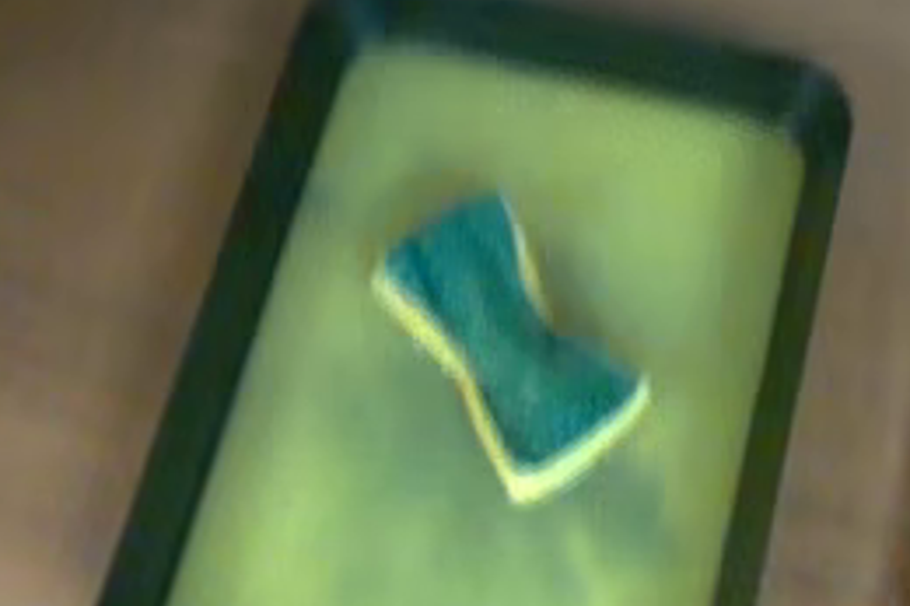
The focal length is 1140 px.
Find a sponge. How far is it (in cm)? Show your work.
Location: (554, 397)
Edges: (434, 222), (593, 461)
Apparent span = sqrt((593 - 434)^2 + (461 - 222)^2) = 287 px
Actual span: about 9.3 cm
Distance = focal length * actual span / apparent span = 1140 * 9.3 / 287 = 36.9 cm
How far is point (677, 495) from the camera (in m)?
0.374
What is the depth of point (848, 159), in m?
0.407
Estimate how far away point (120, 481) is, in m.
0.386
